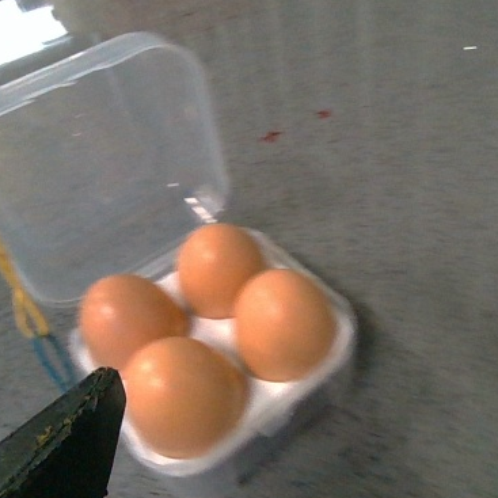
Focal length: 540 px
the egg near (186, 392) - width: 4 centimeters
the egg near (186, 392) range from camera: 18 centimeters
